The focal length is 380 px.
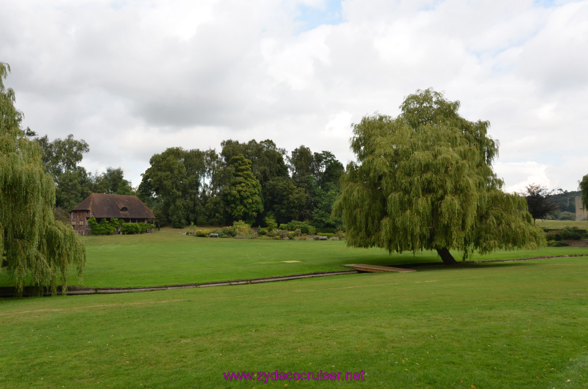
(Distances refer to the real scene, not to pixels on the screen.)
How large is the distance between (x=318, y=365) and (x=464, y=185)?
19.6 meters

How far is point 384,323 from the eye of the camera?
28.4ft

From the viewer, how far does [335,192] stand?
2908 inches

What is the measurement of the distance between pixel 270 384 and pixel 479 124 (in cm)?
2692

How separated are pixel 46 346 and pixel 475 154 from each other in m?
24.1

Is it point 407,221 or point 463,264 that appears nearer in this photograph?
point 407,221

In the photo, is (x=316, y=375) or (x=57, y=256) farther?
(x=57, y=256)

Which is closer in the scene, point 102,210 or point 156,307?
point 156,307

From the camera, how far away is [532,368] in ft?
19.5

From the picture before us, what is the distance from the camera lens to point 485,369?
600 centimetres

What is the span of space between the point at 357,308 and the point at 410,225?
13.1 metres

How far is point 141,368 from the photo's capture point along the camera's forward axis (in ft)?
22.1

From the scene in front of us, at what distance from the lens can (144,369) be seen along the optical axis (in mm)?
6660

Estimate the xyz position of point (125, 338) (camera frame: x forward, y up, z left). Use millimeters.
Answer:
(8617, -3300, 3851)

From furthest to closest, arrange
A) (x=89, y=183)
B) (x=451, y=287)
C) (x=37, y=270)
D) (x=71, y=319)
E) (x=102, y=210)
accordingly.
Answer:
(x=89, y=183) → (x=102, y=210) → (x=37, y=270) → (x=451, y=287) → (x=71, y=319)

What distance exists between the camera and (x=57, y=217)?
5709 cm

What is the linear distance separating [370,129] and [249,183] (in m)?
48.3

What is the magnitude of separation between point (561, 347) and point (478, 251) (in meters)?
19.6

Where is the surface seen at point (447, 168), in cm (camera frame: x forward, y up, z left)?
(2334, 158, -951)

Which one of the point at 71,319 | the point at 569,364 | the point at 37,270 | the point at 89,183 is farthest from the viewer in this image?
the point at 89,183

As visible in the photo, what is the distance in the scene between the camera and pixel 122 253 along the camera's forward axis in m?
34.4

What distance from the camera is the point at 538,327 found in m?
7.79

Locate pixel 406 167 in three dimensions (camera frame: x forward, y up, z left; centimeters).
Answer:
(2391, 169, -712)
